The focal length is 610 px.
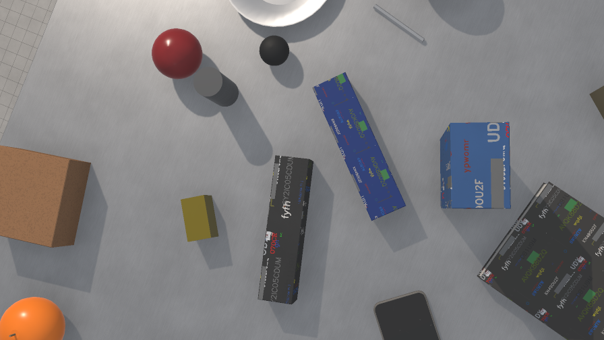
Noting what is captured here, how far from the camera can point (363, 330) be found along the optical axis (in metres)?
0.79

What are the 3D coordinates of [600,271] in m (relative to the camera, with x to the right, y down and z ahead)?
(0.353, 0.120, 0.725)

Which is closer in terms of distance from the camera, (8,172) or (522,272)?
(522,272)

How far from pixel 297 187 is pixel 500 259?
263mm

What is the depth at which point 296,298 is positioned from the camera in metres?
0.80

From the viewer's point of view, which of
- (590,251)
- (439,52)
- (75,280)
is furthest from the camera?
(75,280)

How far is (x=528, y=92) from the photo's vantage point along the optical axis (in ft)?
2.55

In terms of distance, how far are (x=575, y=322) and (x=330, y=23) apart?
48.4 cm

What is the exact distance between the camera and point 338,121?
2.538 feet

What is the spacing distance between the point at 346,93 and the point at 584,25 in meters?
0.31

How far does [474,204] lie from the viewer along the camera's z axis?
0.63 metres

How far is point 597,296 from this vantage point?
2.373 ft

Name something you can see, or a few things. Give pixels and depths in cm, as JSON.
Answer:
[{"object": "cylinder", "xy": [216, 86], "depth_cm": 75.9}, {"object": "block", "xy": [199, 218], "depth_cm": 79.8}, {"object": "box", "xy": [40, 196], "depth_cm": 80.9}]

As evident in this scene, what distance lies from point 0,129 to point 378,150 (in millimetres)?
1285

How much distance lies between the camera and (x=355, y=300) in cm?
79.4

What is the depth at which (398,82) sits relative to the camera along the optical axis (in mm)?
803

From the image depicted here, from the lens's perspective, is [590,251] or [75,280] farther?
[75,280]

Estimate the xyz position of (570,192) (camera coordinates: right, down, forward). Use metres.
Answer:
(0.335, 0.028, 0.762)
